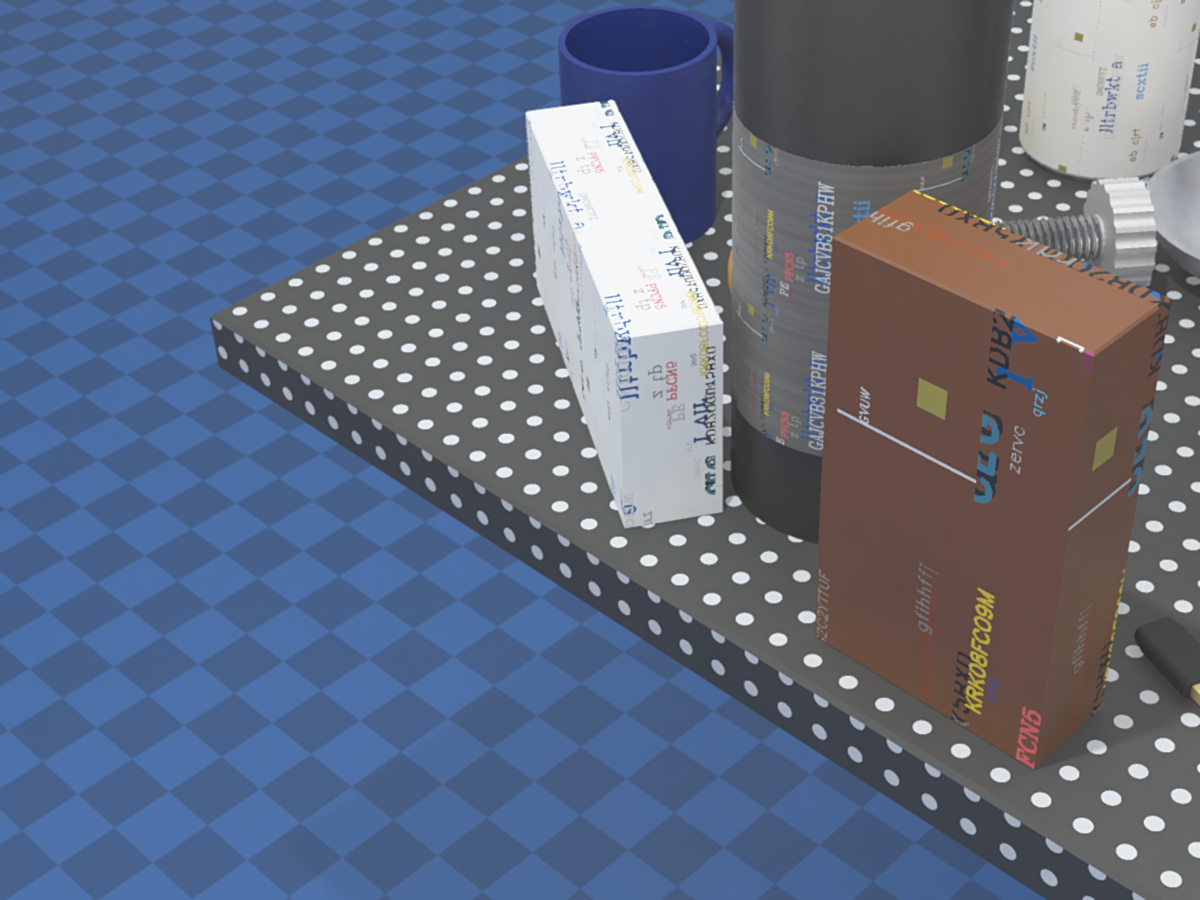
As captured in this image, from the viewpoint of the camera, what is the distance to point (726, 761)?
59.19 inches

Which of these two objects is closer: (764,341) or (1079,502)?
(1079,502)

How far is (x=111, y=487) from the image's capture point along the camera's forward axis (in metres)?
1.806

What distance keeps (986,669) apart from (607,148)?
0.272 m

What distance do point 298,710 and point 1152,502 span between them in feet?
3.228

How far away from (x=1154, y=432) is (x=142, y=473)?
49.48 inches

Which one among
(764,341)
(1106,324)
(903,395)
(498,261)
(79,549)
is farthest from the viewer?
(79,549)

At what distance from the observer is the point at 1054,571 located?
1.832ft

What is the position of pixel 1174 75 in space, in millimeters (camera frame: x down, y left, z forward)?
(-167, -256, 862)

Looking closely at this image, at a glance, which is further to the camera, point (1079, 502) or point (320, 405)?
point (320, 405)

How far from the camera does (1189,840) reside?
58.2 centimetres

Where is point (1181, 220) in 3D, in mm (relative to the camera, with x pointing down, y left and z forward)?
(-100, -254, 844)

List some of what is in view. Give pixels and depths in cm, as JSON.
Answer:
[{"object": "box", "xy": [981, 466], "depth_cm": 56.0}]

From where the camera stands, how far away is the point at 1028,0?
1.050m

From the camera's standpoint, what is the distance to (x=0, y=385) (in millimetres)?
1945

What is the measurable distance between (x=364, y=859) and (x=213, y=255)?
89.9cm

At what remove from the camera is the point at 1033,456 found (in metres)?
0.543

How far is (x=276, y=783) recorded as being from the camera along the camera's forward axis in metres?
1.502
